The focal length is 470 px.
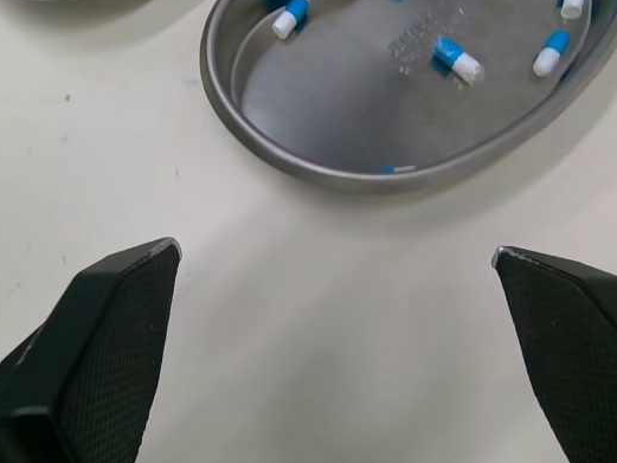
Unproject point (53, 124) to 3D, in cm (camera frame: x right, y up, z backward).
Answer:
(-10.3, 4.3, -18.5)

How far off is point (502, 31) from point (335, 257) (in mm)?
120

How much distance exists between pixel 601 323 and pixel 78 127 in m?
0.187

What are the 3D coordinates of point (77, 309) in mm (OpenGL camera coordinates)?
(-33, -11, -65)

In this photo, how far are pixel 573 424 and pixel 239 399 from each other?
0.096 meters

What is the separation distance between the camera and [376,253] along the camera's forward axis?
0.538 ft

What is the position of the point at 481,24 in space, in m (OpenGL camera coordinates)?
(0.072, 0.087, -0.192)

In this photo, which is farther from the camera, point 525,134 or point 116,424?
point 525,134

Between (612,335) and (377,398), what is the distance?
3.49 inches

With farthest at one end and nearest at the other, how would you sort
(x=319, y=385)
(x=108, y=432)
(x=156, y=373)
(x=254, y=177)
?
(x=254, y=177) → (x=319, y=385) → (x=156, y=373) → (x=108, y=432)

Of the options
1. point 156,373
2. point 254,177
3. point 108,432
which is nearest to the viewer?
point 108,432

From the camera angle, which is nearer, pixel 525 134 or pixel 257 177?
pixel 525 134

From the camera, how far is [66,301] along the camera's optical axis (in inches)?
2.63

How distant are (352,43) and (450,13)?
44 mm

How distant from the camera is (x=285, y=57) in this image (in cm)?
18.6

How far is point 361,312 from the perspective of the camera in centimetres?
15.6

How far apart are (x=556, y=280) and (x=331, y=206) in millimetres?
100

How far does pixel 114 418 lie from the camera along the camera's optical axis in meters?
0.066

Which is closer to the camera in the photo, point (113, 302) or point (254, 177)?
point (113, 302)

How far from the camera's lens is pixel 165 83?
191 mm

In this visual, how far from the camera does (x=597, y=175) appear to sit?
16.9cm

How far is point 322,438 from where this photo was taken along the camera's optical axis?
0.463 ft

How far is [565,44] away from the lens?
0.589 ft
